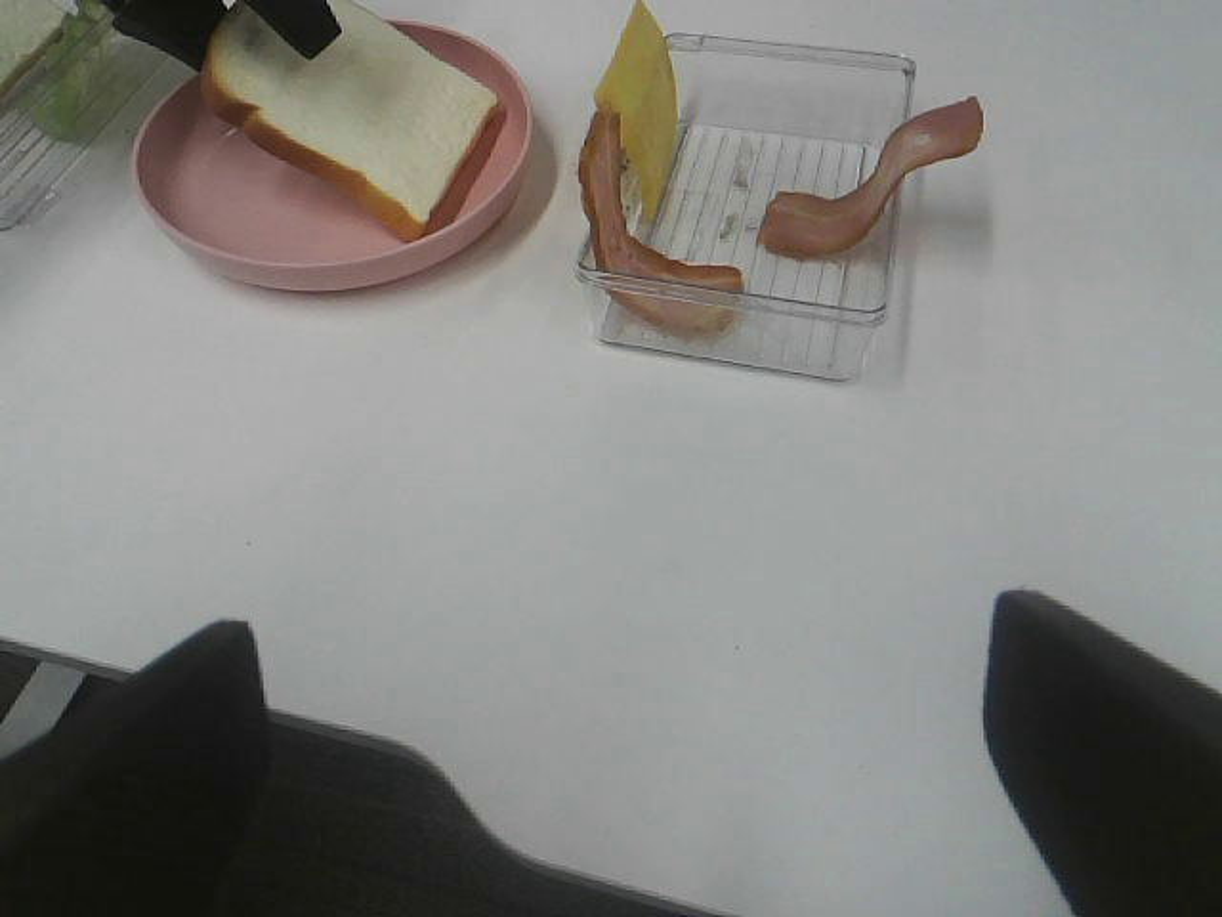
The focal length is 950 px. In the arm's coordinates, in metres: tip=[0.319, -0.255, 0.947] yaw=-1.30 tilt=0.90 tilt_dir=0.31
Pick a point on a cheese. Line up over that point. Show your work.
Cheese: pixel (638, 90)
Where the gripper would land: (626, 865)
Error right in the image ≈ 0.012 m
Error up in the image ≈ 0.329 m
Image right, in the arm's axes = (cos(yaw), sin(yaw)) = (cos(-1.30), sin(-1.30)) = (0.267, -0.964)
Image up, in the arm's axes = (-sin(yaw), cos(yaw)) = (0.964, 0.267)
Move = error right × image right + error up × image up = 0.012 × (0.267, -0.964) + 0.329 × (0.964, 0.267) = (0.320, 0.076) m
Target = tip + move = (0.319, -0.255) + (0.320, 0.076) = (0.639, -0.179) m
Length of the move = √(0.320² + 0.076²) = 0.329 m
Lined up already (within 0.02 m)? 0.329 ≥ 0.02, so no
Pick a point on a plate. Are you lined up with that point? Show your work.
Plate: pixel (243, 211)
Where the gripper would land: (626, 865)
Error right in the image ≈ -0.191 m
Error up in the image ≈ 0.311 m
Image right, in the arm's axes = (cos(yaw), sin(yaw)) = (cos(-1.30), sin(-1.30)) = (0.267, -0.964)
Image up, in the arm's axes = (-sin(yaw), cos(yaw)) = (0.964, 0.267)
Move = error right × image right + error up × image up = -0.191 × (0.267, -0.964) + 0.311 × (0.964, 0.267) = (0.249, 0.267) m
Target = tip + move = (0.319, -0.255) + (0.249, 0.267) = (0.568, 0.012) m
Length of the move = √(0.249² + 0.267²) = 0.365 m
Lined up (within 0.02 m)? 0.365 ≥ 0.02, so no
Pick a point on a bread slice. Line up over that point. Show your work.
Bread slice: pixel (375, 115)
Where the gripper would land: (626, 865)
Error right in the image ≈ -0.118 m
Error up in the image ≈ 0.341 m
Image right, in the arm's axes = (cos(yaw), sin(yaw)) = (cos(-1.30), sin(-1.30)) = (0.267, -0.964)
Image up, in the arm's axes = (-sin(yaw), cos(yaw)) = (0.964, 0.267)
Move = error right × image right + error up × image up = -0.118 × (0.267, -0.964) + 0.341 × (0.964, 0.267) = (0.297, 0.205) m
Target = tip + move = (0.319, -0.255) + (0.297, 0.205) = (0.616, -0.050) m
Length of the move = √(0.297² + 0.205²) = 0.361 m
Lined up already (within 0.02 m)? 0.361 ≥ 0.02, so no
